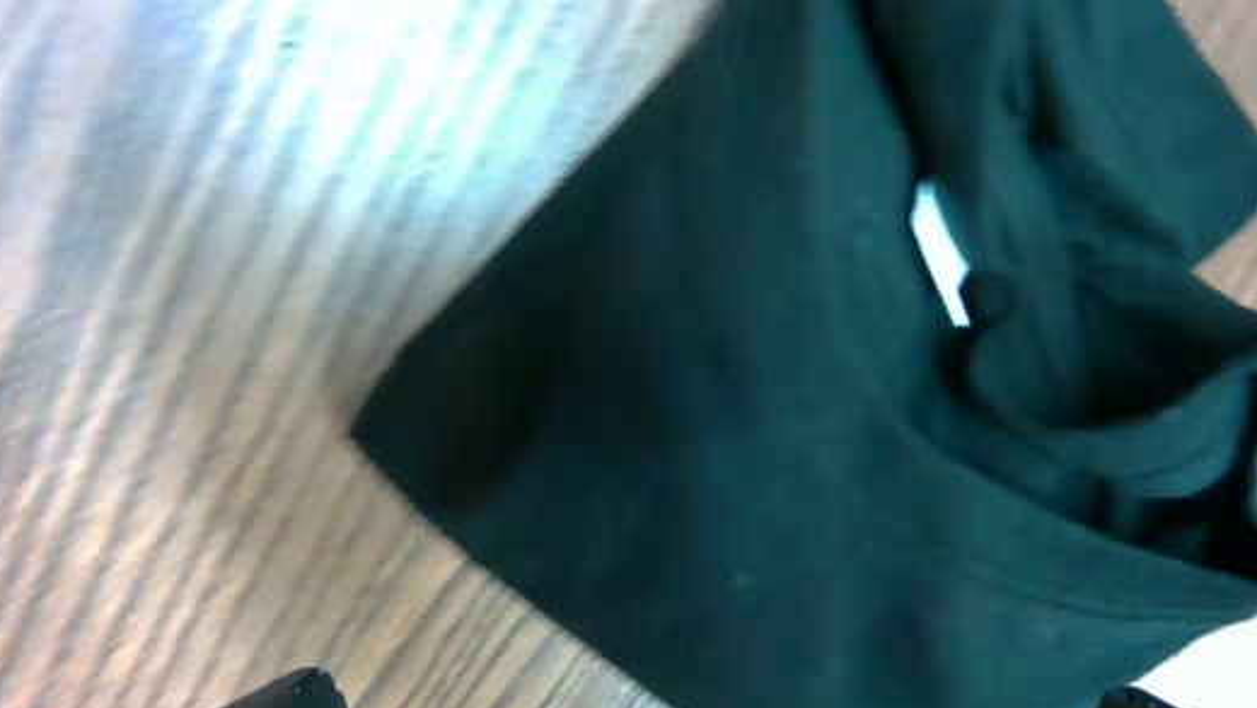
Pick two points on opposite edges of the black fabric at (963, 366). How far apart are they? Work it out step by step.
True size ≈ 19.9 cm
Opposite edges: (658, 693), (1223, 90)
Size in the image = √((1223 - 658)² + (693 - 90)²) = 826 px
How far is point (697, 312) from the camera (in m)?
0.135
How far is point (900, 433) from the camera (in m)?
0.142
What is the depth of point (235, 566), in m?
0.190
